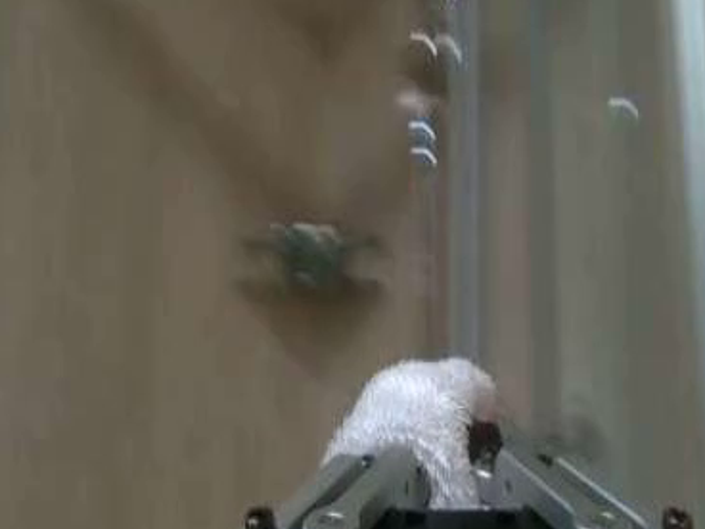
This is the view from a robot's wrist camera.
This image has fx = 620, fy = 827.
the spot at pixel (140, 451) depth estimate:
1162 mm.
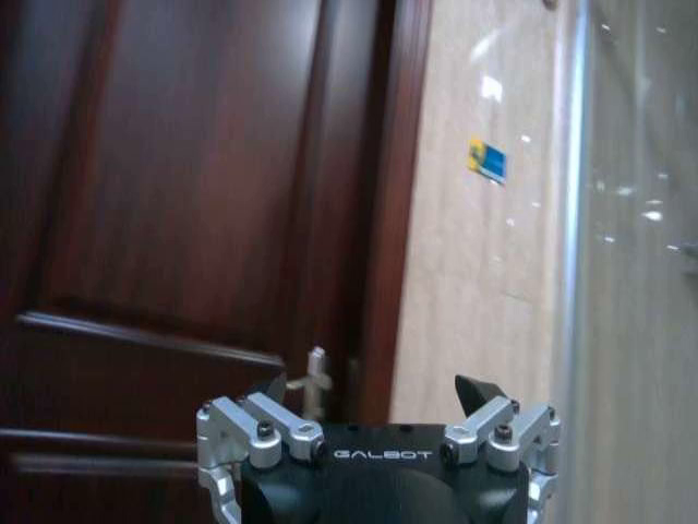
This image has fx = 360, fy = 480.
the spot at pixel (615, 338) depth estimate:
1065 mm.
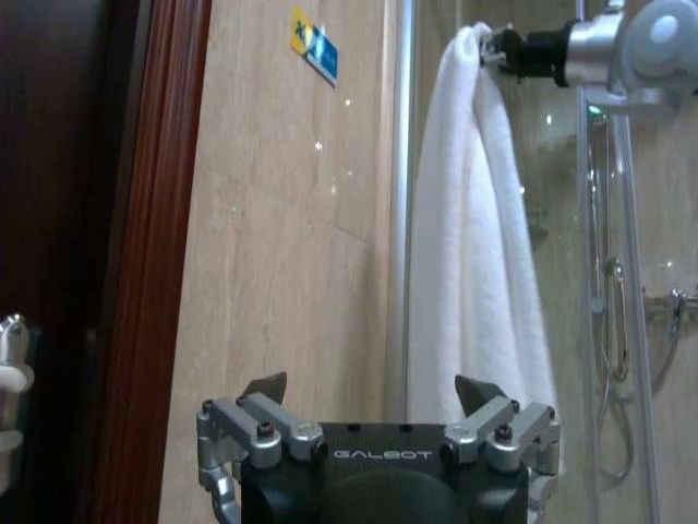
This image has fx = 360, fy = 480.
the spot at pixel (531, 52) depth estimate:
530 mm.
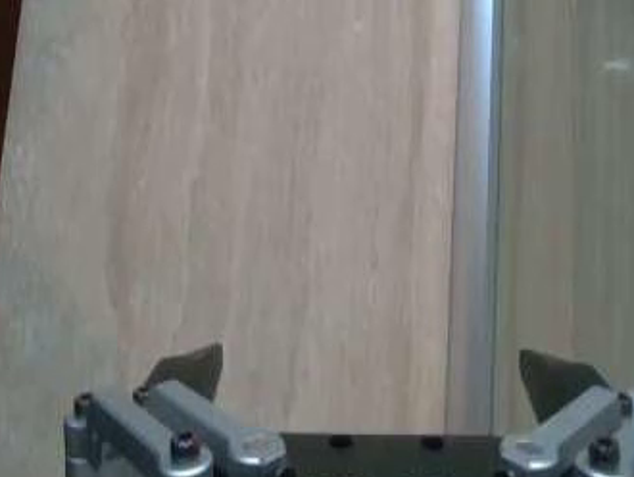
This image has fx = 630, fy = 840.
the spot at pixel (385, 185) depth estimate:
608 mm.
